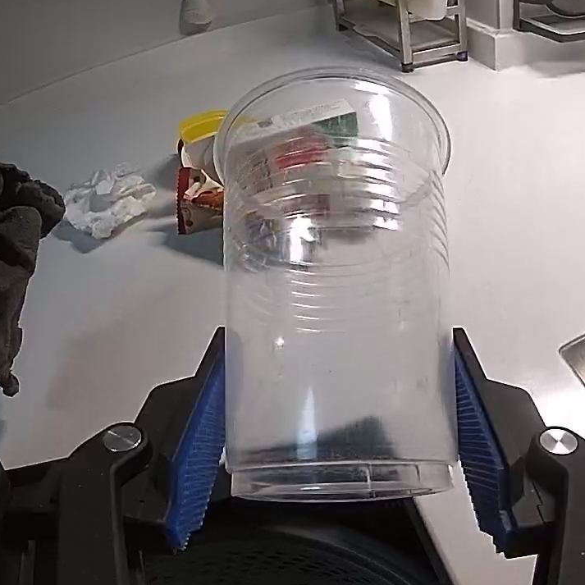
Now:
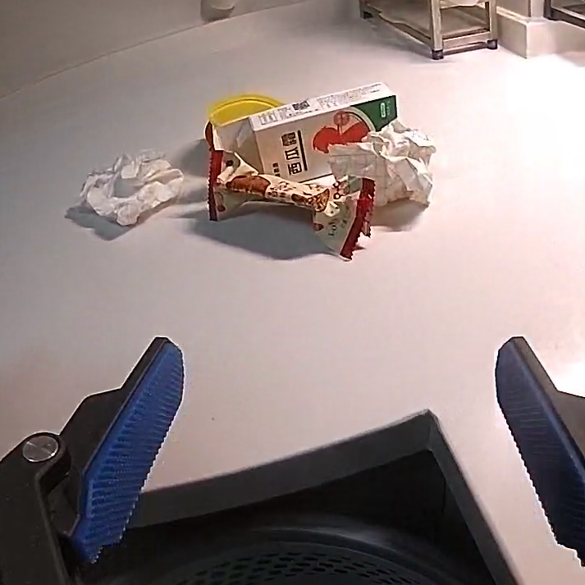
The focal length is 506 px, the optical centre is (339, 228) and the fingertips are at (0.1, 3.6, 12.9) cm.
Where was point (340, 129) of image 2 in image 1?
[301, 146]
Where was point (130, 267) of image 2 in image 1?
[105, 278]
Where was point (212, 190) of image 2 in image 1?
[180, 206]
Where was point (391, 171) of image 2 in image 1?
[349, 188]
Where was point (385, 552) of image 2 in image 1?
[342, 551]
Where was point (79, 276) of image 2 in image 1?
[58, 287]
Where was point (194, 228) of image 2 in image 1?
[164, 242]
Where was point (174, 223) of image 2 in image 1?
[145, 237]
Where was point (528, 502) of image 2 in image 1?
[461, 500]
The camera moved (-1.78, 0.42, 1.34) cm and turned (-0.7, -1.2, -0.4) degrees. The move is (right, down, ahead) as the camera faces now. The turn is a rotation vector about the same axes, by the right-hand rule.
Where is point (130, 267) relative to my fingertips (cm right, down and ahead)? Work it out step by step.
In image 1: (105, 278)
Lens distortion: too large to triangulate
Depth by eye ≈ 30.3 cm
Right of the camera ≈ -13.4 cm
Down from the camera ≈ 2.5 cm
From the fingertips = (right, down, depth) - fingertips = (-13.4, 2.5, 30.3) - (0.1, 3.6, 12.9) = (-13.5, -1.1, 17.4) cm
Between the fingers? no
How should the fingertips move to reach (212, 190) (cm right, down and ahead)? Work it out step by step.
In image 1: (180, 206)
Lens distortion: too large to triangulate
Depth by eye ≈ 31.9 cm
Right of the camera ≈ -8.2 cm
Down from the camera ≈ -2.4 cm
From the fingertips = (right, down, depth) - fingertips = (-8.2, -2.4, 31.9) - (0.1, 3.6, 12.9) = (-8.3, -6.0, 19.0) cm
Between the fingers? no
